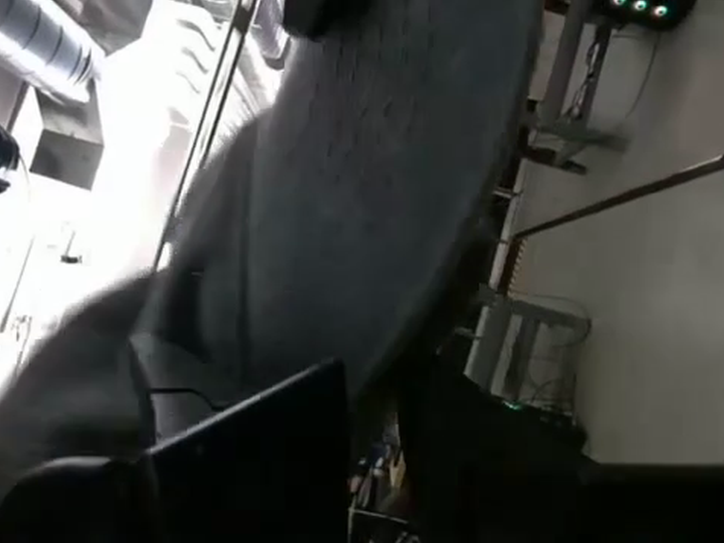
Which is the more faraway one, the spot at <58, 122> or the spot at <704, 381>? Reply in plain English.
The spot at <58, 122>.
Verify: the spot at <619, 304> has smaller depth from the camera than the spot at <651, 409>. (Y/N)
N
What's the camera's distance to the spot at <40, 107>? Answer in feet. Reply in plain English.
About 7.8 feet from the camera.
Does the gap between the lens and the spot at <417, 346> exceed 0.4 feet? (Y/N)
N
Need depth of the spot at <694, 99> from the camera. Answer in feet. Reply in plain English.
8.1 feet.
Estimate the real-world distance between the spot at <651, 409> and the spot at <619, 304>. Answer in feet. Reply in plain English.
Close to 2.2 feet.
How far is the spot at <704, 381> away from the spot at <417, 346>? Answer in feet. Reply in plain English.
Roughly 7.3 feet in a straight line.
